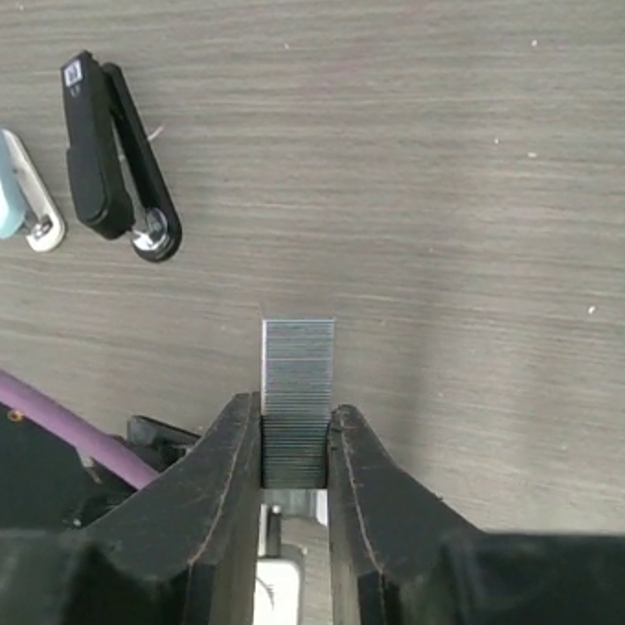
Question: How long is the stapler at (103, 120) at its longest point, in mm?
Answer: 142 millimetres

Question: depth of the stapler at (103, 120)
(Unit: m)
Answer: 0.460 metres

